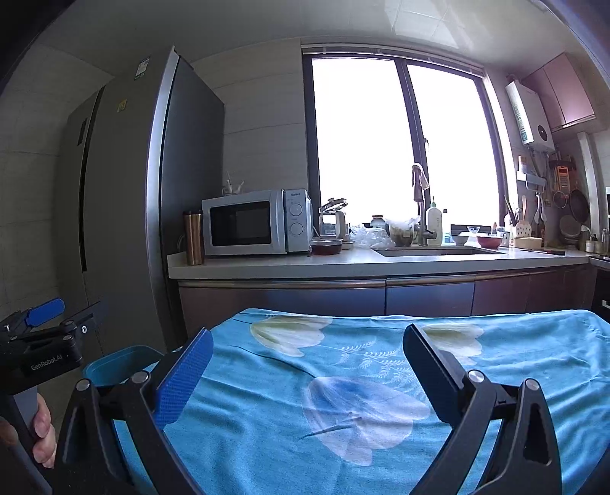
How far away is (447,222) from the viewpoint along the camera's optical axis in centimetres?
112.8

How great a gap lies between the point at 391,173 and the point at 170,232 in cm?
121.5

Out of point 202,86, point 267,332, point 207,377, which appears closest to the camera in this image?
point 207,377

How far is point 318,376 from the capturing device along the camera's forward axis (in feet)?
0.952

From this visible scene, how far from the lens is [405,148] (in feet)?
4.045

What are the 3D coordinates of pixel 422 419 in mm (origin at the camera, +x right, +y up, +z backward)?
(123, -166, -186)

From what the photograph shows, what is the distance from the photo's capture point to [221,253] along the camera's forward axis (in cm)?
92.7

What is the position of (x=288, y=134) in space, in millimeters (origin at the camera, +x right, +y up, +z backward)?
(-103, 738, -1181)

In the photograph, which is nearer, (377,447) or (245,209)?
(377,447)

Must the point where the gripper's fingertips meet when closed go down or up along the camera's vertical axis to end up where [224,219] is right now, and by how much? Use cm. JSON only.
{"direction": "up", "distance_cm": 22.1}

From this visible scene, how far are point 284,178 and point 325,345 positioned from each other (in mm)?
1050

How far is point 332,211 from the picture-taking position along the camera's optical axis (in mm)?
1146

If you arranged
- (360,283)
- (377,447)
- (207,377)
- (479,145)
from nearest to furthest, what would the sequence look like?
(377,447) → (207,377) → (360,283) → (479,145)

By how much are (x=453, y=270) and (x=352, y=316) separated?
0.370 m

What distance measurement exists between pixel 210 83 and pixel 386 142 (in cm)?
124.3

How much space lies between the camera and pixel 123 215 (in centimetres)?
64.2

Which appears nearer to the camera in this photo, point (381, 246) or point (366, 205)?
point (381, 246)

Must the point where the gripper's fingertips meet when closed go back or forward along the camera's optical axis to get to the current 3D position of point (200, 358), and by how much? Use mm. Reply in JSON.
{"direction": "back", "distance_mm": 37}

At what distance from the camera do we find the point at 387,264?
2.221ft

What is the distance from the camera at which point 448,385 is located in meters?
0.063

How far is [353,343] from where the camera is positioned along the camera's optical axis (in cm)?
37.5

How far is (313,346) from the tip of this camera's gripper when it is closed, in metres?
0.265

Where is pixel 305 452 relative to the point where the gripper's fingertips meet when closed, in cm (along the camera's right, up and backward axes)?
(-0.2, -13.7, -3.6)

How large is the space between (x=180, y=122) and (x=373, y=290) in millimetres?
1004

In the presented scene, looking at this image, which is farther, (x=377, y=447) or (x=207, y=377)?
(x=207, y=377)

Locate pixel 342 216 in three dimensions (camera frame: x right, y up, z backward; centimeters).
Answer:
(16.7, 22.1, -106.2)

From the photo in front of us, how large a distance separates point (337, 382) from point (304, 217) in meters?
0.696
